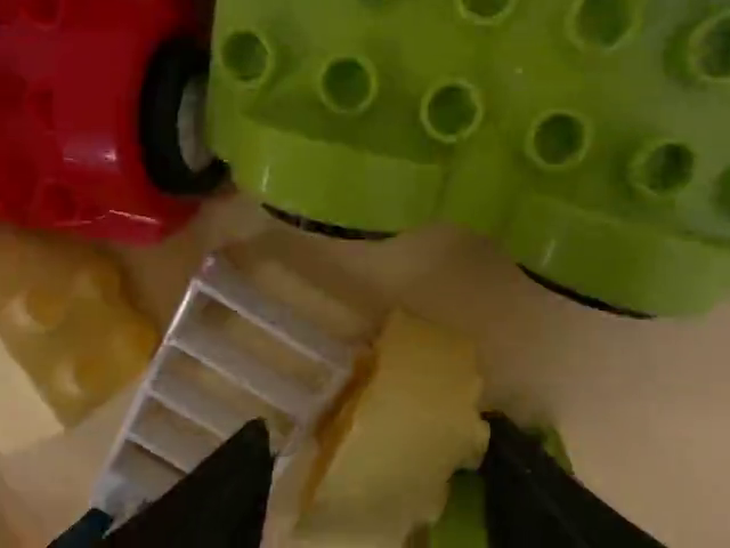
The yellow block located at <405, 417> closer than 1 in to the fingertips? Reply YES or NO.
YES
